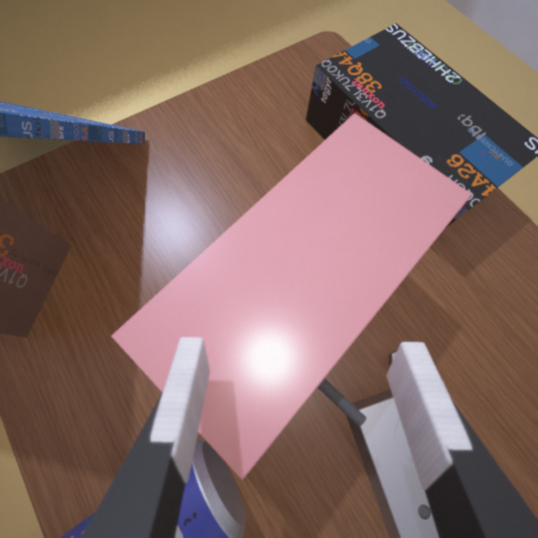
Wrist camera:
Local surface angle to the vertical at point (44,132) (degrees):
0
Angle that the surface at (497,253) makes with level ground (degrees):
0
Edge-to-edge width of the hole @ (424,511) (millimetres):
7
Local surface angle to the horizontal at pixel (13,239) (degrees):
90
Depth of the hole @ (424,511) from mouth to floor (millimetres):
8
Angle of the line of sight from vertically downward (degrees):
19
